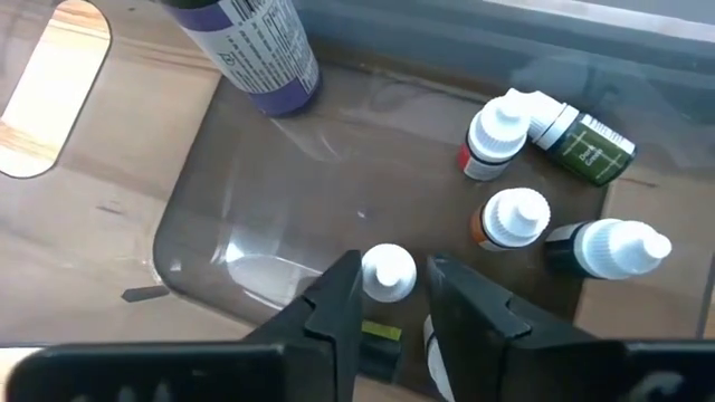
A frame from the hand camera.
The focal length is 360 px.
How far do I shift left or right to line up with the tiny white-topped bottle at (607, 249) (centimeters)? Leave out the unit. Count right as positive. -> 5.7
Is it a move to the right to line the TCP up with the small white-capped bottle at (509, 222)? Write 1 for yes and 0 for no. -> 1
